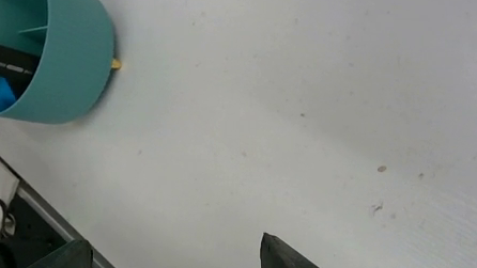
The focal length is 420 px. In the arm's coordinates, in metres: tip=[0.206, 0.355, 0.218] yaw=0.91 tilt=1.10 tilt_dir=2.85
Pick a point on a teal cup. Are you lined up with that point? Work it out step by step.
Teal cup: pixel (71, 40)
Going straight down, the gripper lands at: (338, 240)
Error right in the picture ≈ -0.193 m
Error up in the picture ≈ 0.174 m
Picture right, in the arm's axes = (cos(yaw), sin(yaw)) = (cos(0.91), sin(0.91)) = (0.614, 0.790)
Picture up, in the arm's axes = (-sin(yaw), cos(yaw)) = (-0.790, 0.614)
Move = error right · picture right + error up · picture up = -0.193 · (0.614, 0.790) + 0.174 · (-0.790, 0.614) = (-0.256, -0.046) m
Goal = tip + move = (0.206, 0.355) + (-0.256, -0.046) = (-0.050, 0.309) m
Length of the move = √((-0.256)² + (-0.046)²) = 0.260 m
Lined up (within 0.02 m)? 0.260 ≥ 0.02, so no
